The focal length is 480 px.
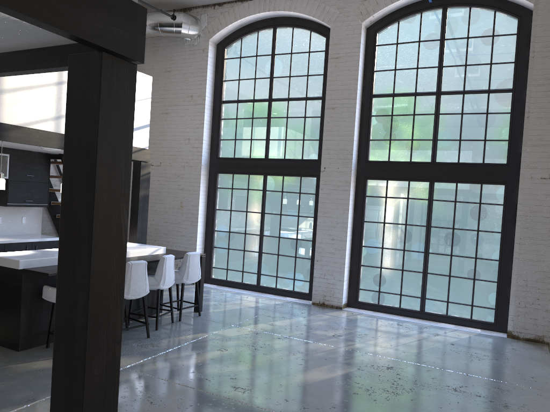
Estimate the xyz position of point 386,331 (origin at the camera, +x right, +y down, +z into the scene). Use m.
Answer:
(1.57, 1.67, 6.70)

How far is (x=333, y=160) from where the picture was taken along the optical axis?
8007mm

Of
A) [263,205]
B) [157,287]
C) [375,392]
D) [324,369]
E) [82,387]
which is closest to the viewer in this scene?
[82,387]

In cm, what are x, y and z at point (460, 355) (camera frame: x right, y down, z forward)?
(227, 174, 582)

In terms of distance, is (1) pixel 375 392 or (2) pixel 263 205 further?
(2) pixel 263 205

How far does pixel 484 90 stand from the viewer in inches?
285

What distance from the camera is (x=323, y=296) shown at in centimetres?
808

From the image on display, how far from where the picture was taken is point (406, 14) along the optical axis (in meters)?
7.72

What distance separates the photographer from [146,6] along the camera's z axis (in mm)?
9448

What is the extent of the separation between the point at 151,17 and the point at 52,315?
615cm

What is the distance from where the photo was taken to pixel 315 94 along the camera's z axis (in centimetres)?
851

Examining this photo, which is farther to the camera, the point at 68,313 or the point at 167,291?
the point at 167,291

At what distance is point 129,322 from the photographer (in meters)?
6.16

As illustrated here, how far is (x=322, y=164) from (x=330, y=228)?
1.09 meters

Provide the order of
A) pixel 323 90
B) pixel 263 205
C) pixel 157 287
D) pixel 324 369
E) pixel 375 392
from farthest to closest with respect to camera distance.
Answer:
1. pixel 263 205
2. pixel 323 90
3. pixel 157 287
4. pixel 324 369
5. pixel 375 392

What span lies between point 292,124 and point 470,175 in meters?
3.20

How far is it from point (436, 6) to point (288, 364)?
596 cm

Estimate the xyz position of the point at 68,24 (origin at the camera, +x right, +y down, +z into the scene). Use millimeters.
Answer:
(-605, -554, 1395)

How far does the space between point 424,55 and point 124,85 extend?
702 cm

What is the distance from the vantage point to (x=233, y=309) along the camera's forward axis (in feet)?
24.4

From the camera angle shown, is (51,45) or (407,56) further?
(407,56)

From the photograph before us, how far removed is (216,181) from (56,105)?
396 cm

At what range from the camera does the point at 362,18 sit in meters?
7.79
